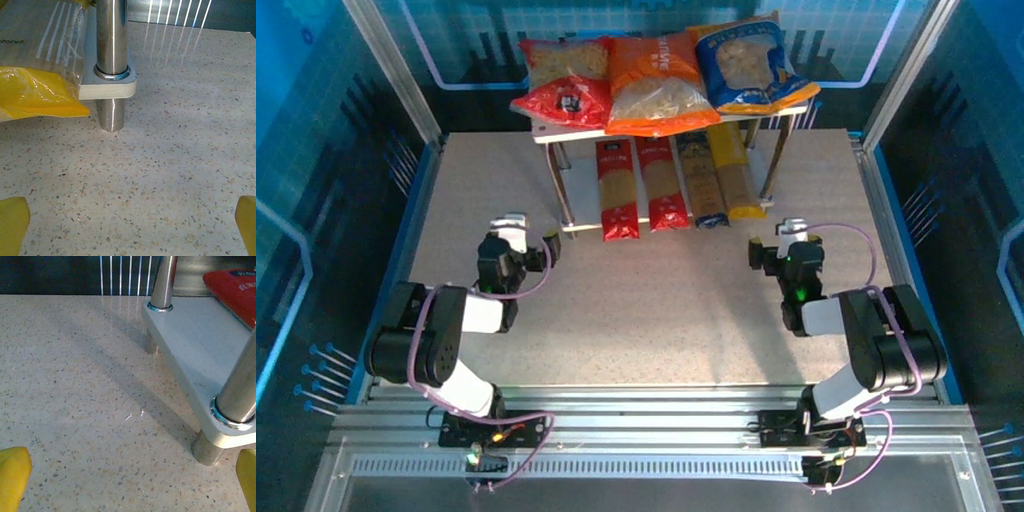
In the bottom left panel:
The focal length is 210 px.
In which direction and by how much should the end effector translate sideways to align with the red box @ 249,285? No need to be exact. Maybe 0.13 m right.
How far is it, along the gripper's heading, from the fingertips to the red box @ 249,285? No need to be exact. About 0.20 m, forward only.
